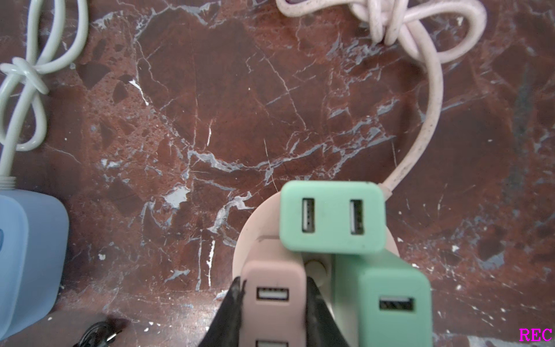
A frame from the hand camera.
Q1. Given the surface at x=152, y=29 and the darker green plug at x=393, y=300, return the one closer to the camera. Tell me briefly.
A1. It's the darker green plug at x=393, y=300.

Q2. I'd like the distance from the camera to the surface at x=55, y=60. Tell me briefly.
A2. About 6.9 inches.

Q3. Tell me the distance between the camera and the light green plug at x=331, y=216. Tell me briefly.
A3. It's roughly 2.9 inches from the lens.

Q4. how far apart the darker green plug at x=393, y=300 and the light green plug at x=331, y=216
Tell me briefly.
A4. About 1.4 inches.

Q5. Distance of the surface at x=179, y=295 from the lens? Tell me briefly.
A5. Somewhere near 6.0 inches.

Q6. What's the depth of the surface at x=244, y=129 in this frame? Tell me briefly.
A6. Close to 6.2 inches.

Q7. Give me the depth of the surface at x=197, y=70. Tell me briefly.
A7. The depth is 6.4 inches.

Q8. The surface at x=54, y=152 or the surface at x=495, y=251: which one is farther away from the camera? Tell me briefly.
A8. The surface at x=54, y=152 is farther.

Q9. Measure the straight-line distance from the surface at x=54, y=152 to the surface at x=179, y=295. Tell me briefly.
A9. Best guess: 6.3 inches.

